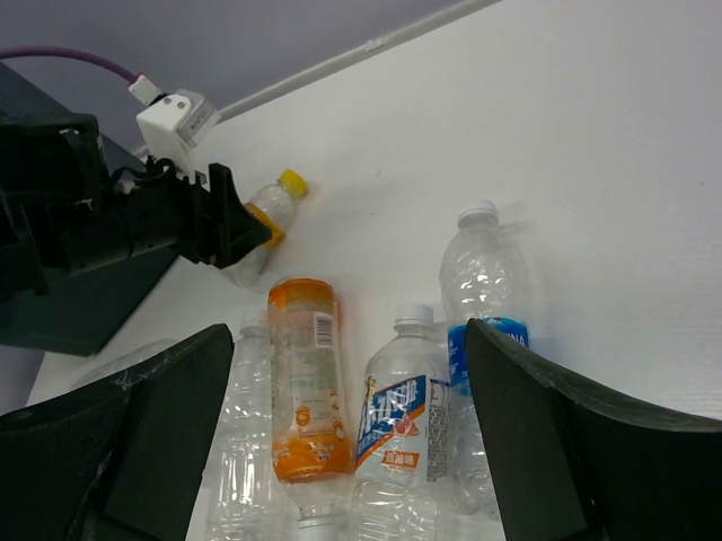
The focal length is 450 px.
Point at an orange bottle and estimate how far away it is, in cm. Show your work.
Location: (311, 442)
Edge pixels: (273, 410), (344, 408)
Size in the image = sqrt((344 - 273)**2 + (410 - 408)**2) = 71 px
Physical size ~ 5.8 cm
Distance = focal length * physical size / size in the image = 450 * 5.8 / 71 = 36.8 cm
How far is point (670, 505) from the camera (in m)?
0.05
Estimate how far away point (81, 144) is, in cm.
30.6
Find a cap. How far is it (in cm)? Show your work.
Location: (291, 180)
Edge pixels: (282, 172), (304, 194)
Size in the image = sqrt((304 - 282)**2 + (194 - 172)**2) = 31 px
Physical size ~ 3.6 cm
Distance = focal length * physical size / size in the image = 450 * 3.6 / 31 = 52.3 cm
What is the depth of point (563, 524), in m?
0.08
